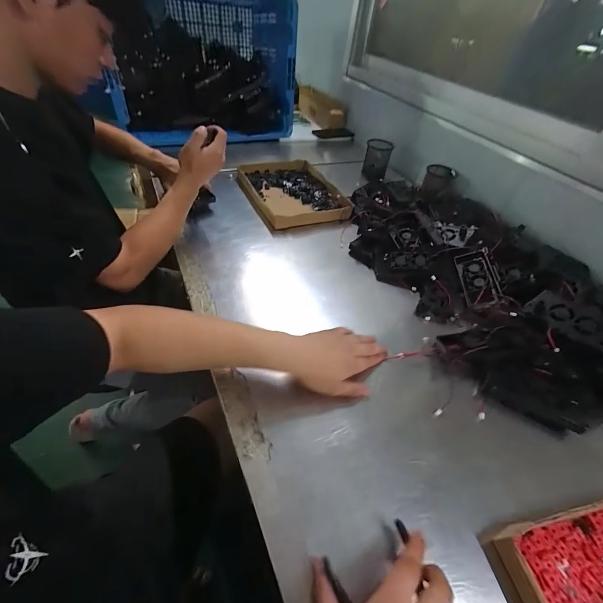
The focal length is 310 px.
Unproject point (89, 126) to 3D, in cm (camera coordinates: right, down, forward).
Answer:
(-49.1, -40.5, 71.4)

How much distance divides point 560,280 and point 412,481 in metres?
0.500

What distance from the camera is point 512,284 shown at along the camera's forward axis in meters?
0.641

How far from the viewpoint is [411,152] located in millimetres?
965

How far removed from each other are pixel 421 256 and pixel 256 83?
0.883 metres

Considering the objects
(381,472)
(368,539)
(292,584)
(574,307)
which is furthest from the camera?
(574,307)

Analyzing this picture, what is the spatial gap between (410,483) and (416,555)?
97 mm

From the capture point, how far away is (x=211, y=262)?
643 mm

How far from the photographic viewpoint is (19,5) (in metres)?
0.416

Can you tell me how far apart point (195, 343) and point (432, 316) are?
17.34 inches

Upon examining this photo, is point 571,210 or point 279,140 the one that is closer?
point 571,210

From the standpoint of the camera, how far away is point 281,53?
1018 millimetres

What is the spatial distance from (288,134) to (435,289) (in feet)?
2.845

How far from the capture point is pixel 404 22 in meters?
1.227

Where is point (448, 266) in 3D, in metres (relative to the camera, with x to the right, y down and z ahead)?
(0.334, -0.080, 0.702)

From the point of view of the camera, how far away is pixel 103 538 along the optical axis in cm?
48.6

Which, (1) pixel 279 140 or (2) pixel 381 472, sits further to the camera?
(1) pixel 279 140

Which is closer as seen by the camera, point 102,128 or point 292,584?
point 292,584

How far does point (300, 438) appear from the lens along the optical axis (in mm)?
417

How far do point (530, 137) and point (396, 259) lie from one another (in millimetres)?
470

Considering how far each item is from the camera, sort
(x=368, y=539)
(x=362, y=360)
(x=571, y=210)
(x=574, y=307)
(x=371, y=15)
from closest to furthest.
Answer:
1. (x=368, y=539)
2. (x=362, y=360)
3. (x=574, y=307)
4. (x=571, y=210)
5. (x=371, y=15)

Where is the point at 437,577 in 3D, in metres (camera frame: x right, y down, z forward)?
(0.126, 0.257, 0.287)

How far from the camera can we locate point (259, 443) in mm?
405
